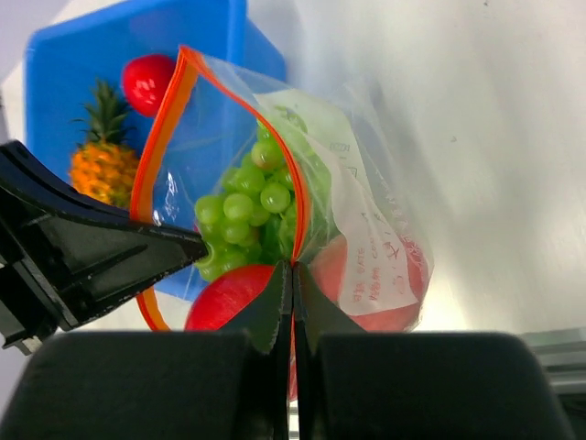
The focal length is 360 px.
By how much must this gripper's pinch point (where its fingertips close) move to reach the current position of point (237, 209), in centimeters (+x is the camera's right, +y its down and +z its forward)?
(-3.3, -2.8, 5.9)

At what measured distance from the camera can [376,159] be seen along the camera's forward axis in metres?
0.38

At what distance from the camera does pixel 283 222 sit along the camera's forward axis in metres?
0.21

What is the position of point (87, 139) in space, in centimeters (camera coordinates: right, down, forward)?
(-30.2, -12.2, 51.3)

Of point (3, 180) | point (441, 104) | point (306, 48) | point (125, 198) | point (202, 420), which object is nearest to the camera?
point (202, 420)

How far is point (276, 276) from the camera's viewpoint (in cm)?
12.5

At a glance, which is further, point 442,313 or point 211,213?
point 442,313

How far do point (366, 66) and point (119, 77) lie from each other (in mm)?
364

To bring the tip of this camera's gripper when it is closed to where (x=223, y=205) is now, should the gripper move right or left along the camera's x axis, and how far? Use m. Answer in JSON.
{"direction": "left", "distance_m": 0.041}

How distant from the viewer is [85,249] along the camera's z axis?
0.20 m

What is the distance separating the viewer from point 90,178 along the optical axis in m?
0.48

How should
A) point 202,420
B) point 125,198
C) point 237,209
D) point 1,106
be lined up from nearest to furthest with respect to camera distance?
point 202,420
point 237,209
point 125,198
point 1,106

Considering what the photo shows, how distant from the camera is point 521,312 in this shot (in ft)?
1.04

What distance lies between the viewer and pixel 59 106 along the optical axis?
1.696 feet

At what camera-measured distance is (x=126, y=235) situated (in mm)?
201

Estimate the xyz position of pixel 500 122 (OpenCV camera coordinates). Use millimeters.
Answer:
(182, -91, 318)

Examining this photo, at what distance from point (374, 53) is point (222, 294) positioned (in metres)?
0.30

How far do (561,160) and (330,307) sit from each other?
30.2cm

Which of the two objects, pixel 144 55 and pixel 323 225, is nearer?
pixel 323 225

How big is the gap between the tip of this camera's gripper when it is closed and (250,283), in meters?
0.05

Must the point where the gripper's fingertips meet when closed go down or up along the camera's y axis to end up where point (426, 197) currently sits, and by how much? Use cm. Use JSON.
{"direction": "up", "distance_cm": 4.5}

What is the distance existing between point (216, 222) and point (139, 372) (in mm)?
188

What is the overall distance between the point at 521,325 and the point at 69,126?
625mm

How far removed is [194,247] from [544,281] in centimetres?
29.3

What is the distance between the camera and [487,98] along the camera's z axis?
0.32m

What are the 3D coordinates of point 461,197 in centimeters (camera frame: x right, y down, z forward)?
(15.5, -2.5, 33.7)
